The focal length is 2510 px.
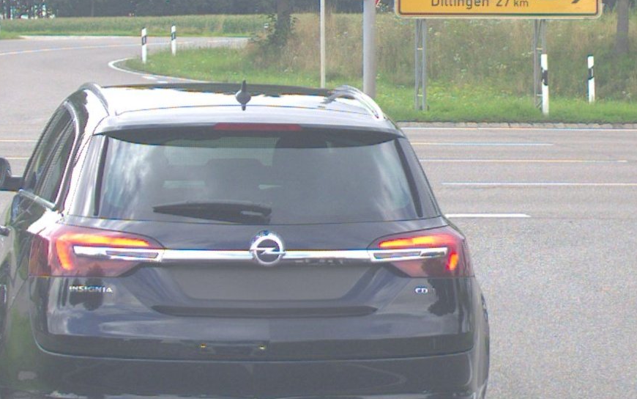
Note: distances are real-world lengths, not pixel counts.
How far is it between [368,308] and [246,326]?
412 mm

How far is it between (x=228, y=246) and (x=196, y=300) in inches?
8.1

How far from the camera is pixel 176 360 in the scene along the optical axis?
8351 mm

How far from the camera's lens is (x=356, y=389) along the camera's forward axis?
8.47m

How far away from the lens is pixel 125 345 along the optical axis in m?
8.39

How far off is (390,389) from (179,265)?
817 millimetres

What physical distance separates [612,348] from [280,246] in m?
5.98

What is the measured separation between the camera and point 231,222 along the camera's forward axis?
8.38m

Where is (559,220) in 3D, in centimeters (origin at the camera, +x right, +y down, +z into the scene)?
(217, 19, 2261)

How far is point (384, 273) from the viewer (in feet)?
27.7

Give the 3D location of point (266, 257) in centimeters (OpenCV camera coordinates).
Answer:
(-18, 19, 844)

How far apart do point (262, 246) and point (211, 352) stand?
418 mm

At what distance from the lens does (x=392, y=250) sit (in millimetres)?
8471

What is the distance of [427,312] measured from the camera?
28.0ft

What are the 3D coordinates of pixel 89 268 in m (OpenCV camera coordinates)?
(-0.78, 0.23, 8.59)

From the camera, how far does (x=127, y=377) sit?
8.34 metres

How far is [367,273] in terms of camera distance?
27.7ft
